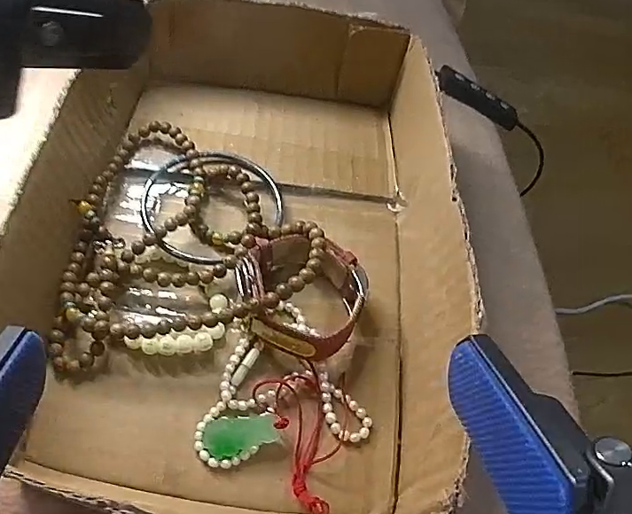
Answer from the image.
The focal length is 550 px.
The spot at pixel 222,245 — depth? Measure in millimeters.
266 mm
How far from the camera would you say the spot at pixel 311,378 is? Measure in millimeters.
227 mm
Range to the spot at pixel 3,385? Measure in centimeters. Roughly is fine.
9 cm
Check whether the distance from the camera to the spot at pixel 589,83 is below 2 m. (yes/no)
Yes
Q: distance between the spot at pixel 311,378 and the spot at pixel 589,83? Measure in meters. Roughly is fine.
1.07 m
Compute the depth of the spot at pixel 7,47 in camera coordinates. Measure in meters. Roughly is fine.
0.06 m
